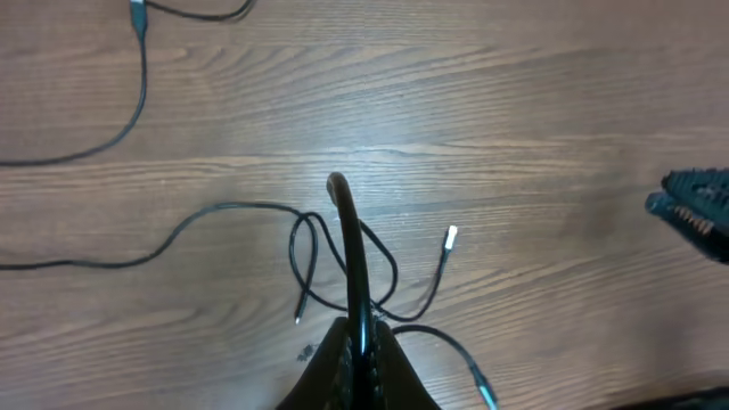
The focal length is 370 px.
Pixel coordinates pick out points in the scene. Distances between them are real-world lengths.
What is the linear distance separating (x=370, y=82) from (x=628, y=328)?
47.6 cm

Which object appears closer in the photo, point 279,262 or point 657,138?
point 279,262

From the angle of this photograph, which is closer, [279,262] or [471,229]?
[279,262]

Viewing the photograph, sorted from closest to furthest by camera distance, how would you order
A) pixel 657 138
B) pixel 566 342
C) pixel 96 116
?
pixel 96 116, pixel 566 342, pixel 657 138

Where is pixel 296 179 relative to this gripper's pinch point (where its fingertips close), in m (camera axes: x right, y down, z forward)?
(-0.078, -0.064, 0.328)

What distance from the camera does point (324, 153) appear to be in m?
0.430

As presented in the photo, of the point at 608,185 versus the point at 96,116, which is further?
the point at 608,185

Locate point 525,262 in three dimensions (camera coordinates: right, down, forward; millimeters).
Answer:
(205, 73, 474)

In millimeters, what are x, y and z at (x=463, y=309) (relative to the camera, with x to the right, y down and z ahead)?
(120, 128, 456)

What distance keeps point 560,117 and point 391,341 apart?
1.658 ft

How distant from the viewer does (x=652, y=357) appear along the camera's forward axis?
506mm

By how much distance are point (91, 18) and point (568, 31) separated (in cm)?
57.7

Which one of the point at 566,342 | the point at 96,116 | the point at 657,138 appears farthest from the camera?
the point at 657,138

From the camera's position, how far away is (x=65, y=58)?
38.2cm

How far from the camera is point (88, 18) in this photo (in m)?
0.388

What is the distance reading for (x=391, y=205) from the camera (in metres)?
0.443

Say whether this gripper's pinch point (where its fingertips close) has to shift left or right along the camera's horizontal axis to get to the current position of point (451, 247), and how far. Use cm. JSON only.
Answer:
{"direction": "right", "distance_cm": 10.6}

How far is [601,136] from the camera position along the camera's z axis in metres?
0.501

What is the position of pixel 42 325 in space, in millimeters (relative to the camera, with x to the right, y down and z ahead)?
(-328, 121, 371)

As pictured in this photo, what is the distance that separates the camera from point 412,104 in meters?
0.452

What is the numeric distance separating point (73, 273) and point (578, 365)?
60.8 cm

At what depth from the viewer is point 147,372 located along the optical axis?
1.273ft

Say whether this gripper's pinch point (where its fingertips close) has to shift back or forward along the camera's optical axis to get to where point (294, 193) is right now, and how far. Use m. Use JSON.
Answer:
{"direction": "forward", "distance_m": 0.327}

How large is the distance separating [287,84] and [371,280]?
24.7cm

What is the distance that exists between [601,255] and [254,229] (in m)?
0.452

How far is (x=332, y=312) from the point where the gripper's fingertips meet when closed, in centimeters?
34.5

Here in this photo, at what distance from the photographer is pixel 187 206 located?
400mm
